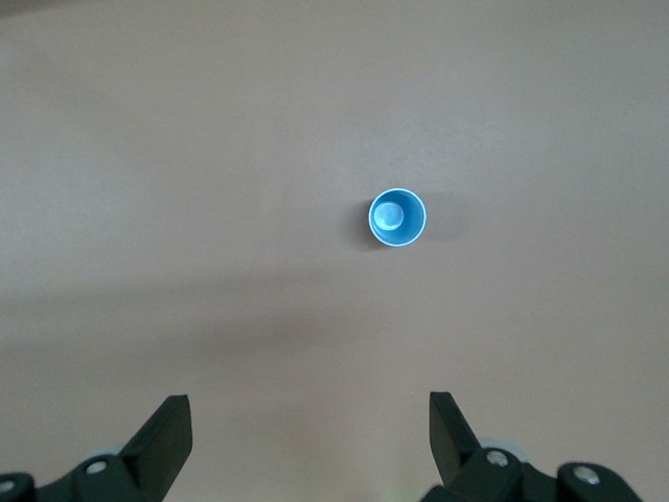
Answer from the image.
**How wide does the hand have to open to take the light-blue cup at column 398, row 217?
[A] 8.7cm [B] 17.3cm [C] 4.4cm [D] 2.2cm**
A

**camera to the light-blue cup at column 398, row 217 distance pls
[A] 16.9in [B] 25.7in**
B

